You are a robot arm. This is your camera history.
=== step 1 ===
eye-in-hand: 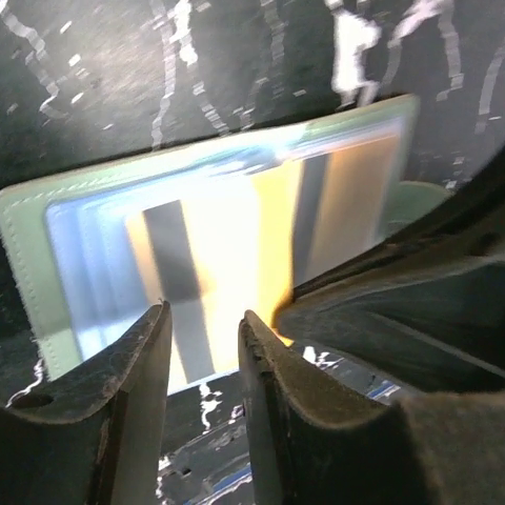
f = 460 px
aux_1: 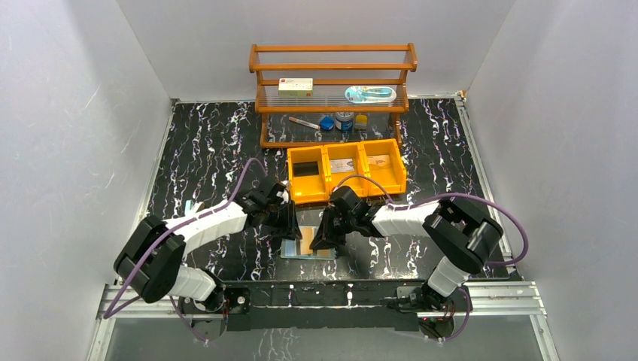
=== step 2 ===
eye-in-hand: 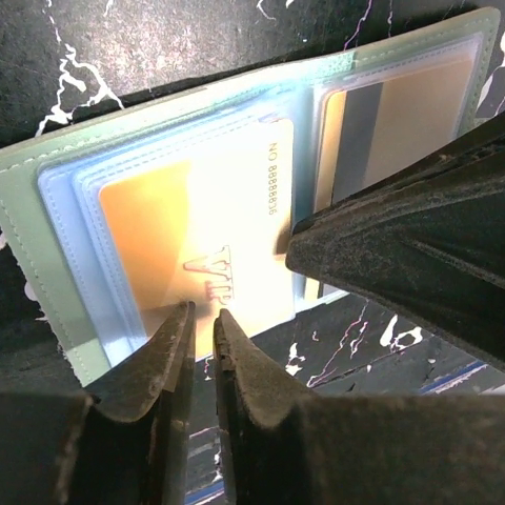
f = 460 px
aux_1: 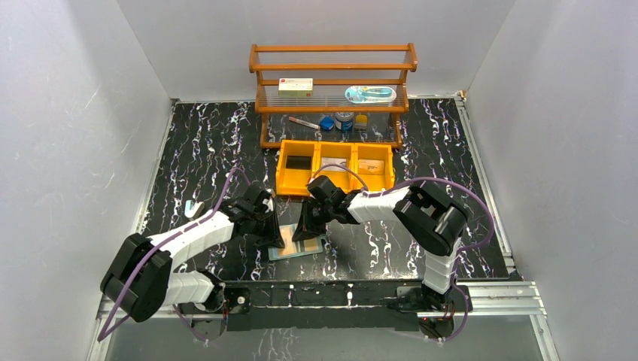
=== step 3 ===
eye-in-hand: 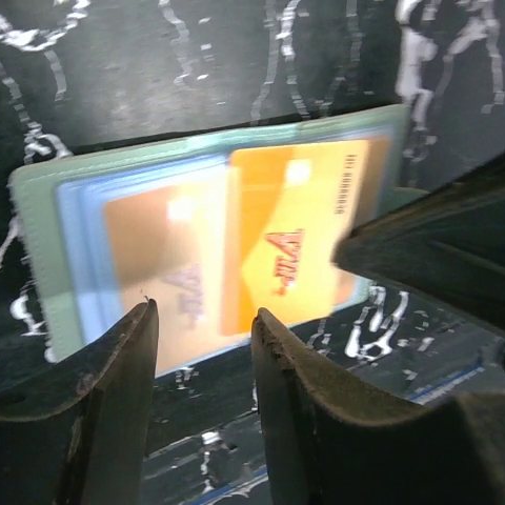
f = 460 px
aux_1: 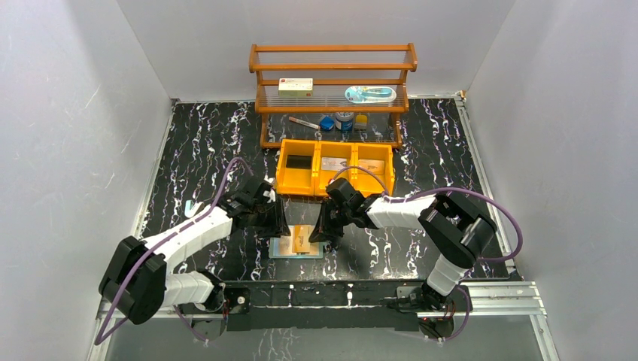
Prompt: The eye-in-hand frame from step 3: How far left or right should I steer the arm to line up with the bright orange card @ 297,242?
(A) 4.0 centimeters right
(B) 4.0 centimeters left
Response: A

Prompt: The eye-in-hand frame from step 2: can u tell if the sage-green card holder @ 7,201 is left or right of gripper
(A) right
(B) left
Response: B

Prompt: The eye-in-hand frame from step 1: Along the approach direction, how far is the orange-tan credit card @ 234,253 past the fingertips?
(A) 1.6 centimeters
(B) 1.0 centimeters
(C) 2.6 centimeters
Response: C

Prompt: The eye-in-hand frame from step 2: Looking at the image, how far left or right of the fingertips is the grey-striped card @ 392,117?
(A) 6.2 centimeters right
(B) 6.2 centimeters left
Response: A

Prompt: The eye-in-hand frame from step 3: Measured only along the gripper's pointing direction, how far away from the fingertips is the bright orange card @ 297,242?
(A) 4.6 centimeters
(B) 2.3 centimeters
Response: A

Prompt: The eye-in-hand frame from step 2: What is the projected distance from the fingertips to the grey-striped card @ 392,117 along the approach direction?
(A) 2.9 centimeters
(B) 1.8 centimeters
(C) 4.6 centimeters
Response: C

